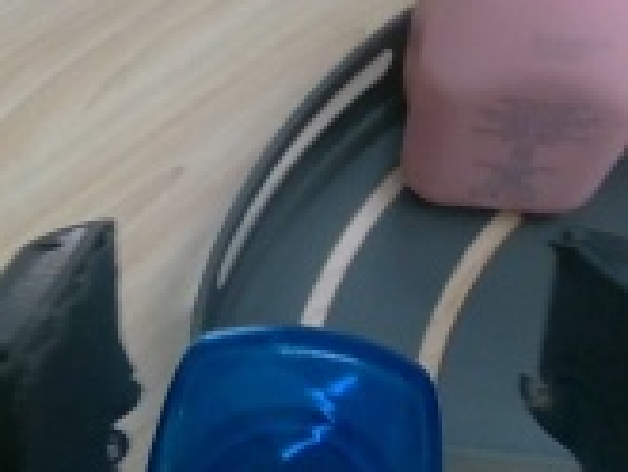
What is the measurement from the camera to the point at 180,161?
12.01 inches

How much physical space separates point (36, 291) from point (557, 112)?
19.0 centimetres

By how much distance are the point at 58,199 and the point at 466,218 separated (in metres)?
0.146

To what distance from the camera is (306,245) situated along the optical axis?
0.289 m

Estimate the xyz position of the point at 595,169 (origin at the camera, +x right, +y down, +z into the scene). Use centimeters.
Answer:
(8.9, -2.1, 26.9)

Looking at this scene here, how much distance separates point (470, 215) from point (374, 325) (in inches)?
2.23

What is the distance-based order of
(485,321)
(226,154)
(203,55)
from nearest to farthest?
(485,321)
(226,154)
(203,55)

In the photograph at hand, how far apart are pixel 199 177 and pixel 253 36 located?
0.236 feet

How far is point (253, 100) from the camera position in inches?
12.65

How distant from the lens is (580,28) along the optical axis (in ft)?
0.729

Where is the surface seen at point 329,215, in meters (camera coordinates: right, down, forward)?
(0.005, -0.007, 0.297)

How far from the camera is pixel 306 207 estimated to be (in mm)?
297

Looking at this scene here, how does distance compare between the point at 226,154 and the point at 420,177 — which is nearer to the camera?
the point at 420,177

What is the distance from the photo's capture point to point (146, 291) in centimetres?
27.8

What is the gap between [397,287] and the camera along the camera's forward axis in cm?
28.4

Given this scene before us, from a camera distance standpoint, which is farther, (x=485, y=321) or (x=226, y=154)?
(x=226, y=154)

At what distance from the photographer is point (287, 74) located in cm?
32.9

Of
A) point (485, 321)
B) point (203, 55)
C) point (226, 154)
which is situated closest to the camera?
point (485, 321)

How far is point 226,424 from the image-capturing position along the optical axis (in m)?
0.086

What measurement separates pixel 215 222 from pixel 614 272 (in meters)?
0.211

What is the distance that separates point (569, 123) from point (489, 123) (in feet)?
0.074

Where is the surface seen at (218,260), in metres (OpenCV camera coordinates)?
(-0.029, 0.008, 0.247)
